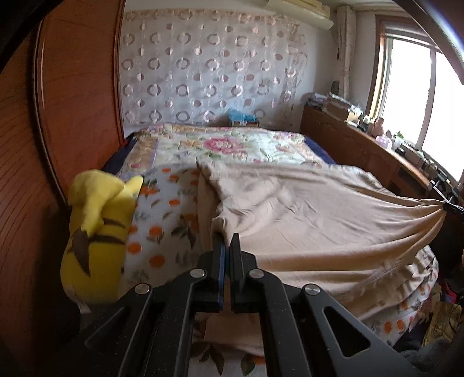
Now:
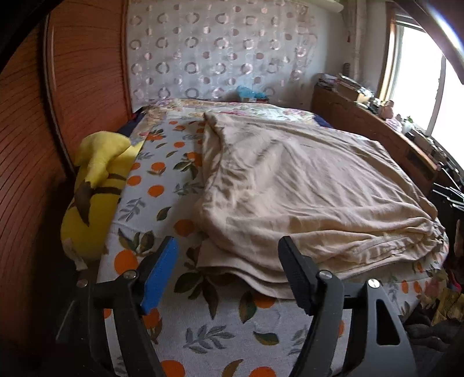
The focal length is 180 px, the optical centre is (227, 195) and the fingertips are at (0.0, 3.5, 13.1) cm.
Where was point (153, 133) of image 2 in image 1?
[146, 185]
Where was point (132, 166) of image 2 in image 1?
[129, 229]
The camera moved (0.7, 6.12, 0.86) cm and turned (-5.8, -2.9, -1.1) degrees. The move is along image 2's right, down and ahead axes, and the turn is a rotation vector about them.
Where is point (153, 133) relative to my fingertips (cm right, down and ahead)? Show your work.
Match in image 1: (146, 185)
Lens distortion: too large to triangulate
Depth by eye ≈ 29.7 cm
Right of the camera ≈ -13.6 cm
Down from the camera ≈ -11.4 cm
From the fingertips = (right, down, depth) - fingertips = (-13.6, -11.4, 29.7) - (0.0, 3.5, 13.1) = (-13.6, -14.9, 16.6) cm
Between the fingers? no
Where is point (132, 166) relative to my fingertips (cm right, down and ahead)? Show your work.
Match in image 1: (129, 229)
Lens distortion: too large to triangulate
Depth by eye ≈ 22.0 cm
Right of the camera ≈ -13.0 cm
Down from the camera ≈ -3.9 cm
From the fingertips = (right, down, depth) - fingertips = (-13.0, -3.9, 22.0) - (0.0, 3.5, 13.1) = (-13.0, -7.4, 8.9) cm
Between the fingers? no
